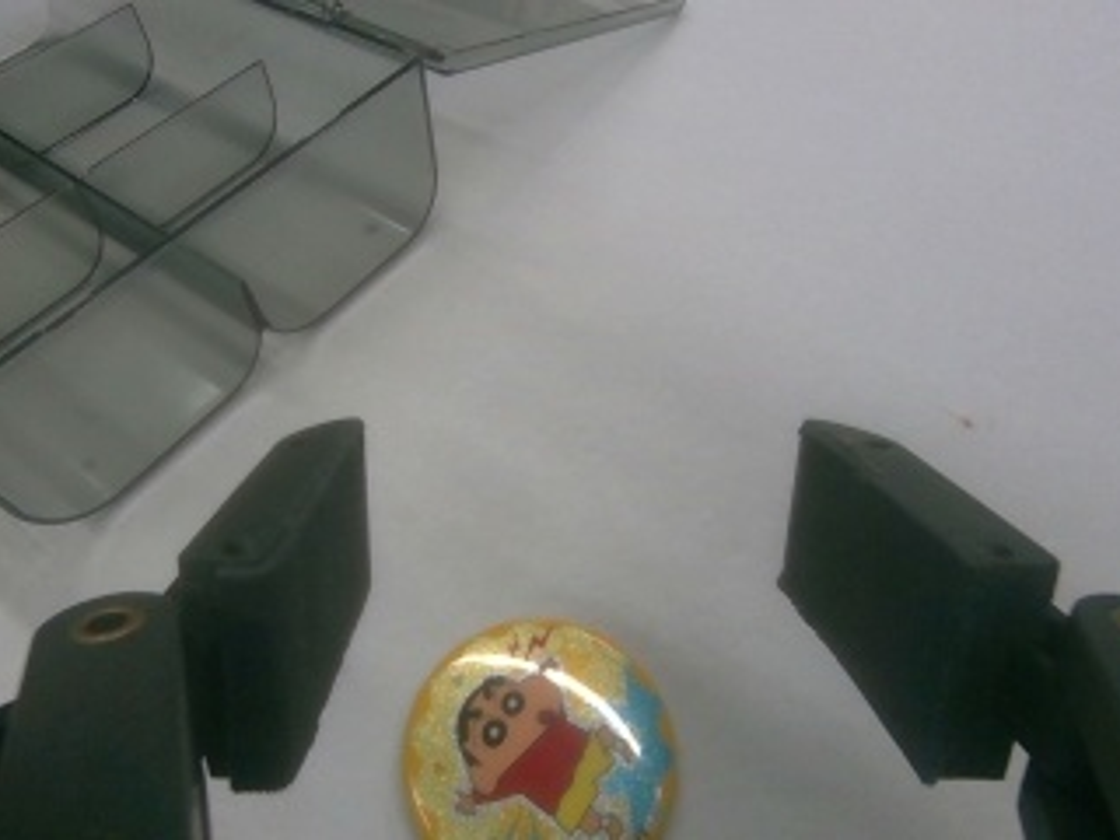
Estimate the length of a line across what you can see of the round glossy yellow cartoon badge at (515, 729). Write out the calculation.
Actual size ~ 4.4 cm
Endpoints: (407, 729), (670, 729)
Apparent size = 670 - 407 = 263 px
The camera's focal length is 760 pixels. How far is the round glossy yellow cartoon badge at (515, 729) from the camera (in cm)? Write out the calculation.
Depth = focal length * actual size / apparent size = 760 * 4.4 / 263 = 12.7 cm
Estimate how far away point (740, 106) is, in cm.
22.7
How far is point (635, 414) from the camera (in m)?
0.167
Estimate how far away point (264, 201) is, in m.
0.151
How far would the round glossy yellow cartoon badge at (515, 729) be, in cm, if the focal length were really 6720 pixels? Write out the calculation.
Depth = focal length * actual size / apparent size = 6720 * 4.4 / 263 = 112.4 cm
